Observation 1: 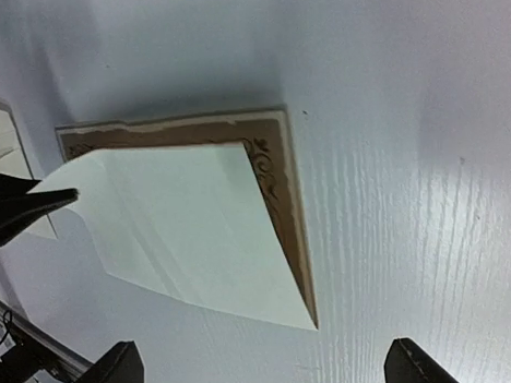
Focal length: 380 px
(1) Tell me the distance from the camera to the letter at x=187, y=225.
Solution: Somewhere near 219 mm.
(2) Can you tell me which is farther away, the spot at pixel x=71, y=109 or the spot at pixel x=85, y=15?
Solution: Probably the spot at pixel x=71, y=109.
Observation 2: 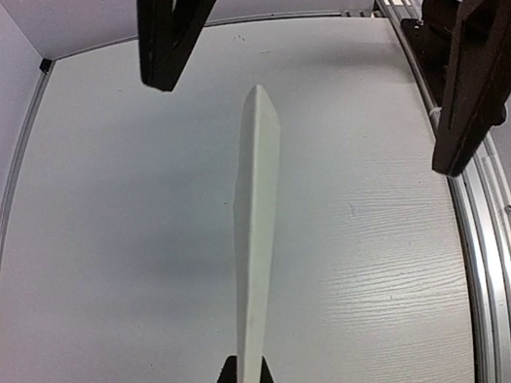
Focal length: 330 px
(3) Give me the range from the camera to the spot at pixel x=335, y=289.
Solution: I'd estimate 376 mm.
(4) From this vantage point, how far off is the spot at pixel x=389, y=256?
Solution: The camera is 384 mm from the spot at pixel x=389, y=256.
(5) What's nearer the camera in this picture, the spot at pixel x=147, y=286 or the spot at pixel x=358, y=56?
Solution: It's the spot at pixel x=147, y=286.
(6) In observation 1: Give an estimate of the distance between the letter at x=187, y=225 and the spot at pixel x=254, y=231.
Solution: 46 mm or so.
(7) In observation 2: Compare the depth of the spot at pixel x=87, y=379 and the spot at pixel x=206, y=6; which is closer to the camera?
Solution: Going with the spot at pixel x=206, y=6.
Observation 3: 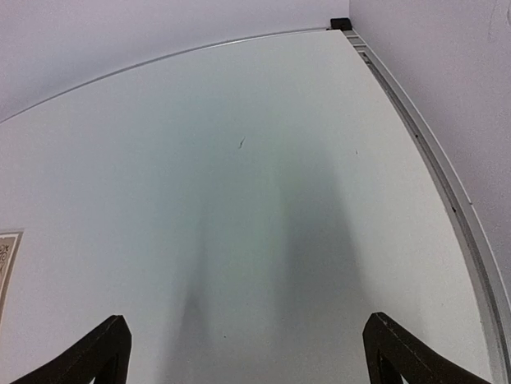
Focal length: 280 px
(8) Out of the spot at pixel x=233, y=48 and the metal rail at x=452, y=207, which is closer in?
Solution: Pretty sure it's the metal rail at x=452, y=207.
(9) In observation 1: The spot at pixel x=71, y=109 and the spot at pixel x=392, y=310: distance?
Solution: About 234 mm apart.
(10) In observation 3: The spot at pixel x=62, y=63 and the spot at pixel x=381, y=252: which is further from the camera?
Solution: That would be the spot at pixel x=62, y=63.
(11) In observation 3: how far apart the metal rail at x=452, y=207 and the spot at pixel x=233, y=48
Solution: The distance is about 302 mm.
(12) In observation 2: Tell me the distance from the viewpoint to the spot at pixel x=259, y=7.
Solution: Around 583 mm.
